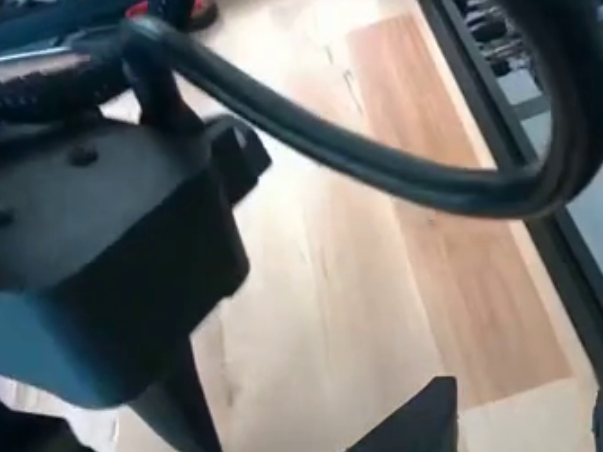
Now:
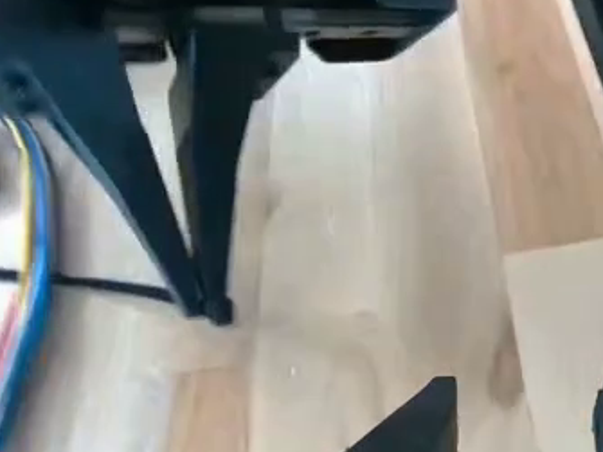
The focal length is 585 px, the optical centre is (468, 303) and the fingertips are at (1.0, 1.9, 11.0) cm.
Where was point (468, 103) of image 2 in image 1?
[404, 258]
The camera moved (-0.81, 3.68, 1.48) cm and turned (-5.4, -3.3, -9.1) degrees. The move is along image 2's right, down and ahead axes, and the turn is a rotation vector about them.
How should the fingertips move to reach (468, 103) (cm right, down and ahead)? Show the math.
In image 1: (404, 258)
Lens distortion: small
Without the rotation = (404, 258) rotated by (5.4, 3.3, 9.1) degrees = (450, 195)
Shift in y = 195 − 103 = 92 px
Pixels from centre = 195 − 303 = -108 px
Depth = (focal length × move down − pixels from centre × move ahead) ÷ shift = (585 × 3.68 − (-108) × 1.48) ÷ 92 = (2152.8 − (-159.84)) ÷ 92 = 2312.64 ÷ 92 = 25.1 cm
Right of the camera = (x − centre x) × depth ÷ focal length = (468 − 468) × 25.1 ÷ 585 = 0.0 cm
Down from the camera = (y − centre y) × depth ÷ focal length = (103 − 303) × 25.1 ÷ 585 = -8.6 cm
Offset = (right, down, depth) − fingertips = (0.0, -8.6, 25.1) − (1.0, 1.9, 11.0) = (-1.0, -10.5, 14.1) cm
Between the fingers? no
